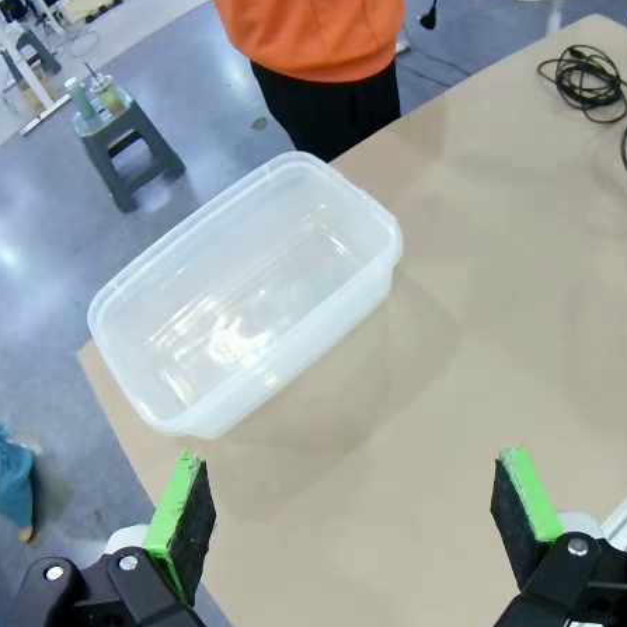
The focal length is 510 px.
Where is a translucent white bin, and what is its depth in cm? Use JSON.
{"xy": [253, 288], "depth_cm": 64.0}
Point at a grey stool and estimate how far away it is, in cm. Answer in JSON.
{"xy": [107, 135], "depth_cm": 167.2}
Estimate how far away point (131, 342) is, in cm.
57.4
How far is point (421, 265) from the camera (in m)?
0.631
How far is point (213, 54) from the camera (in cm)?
252.5
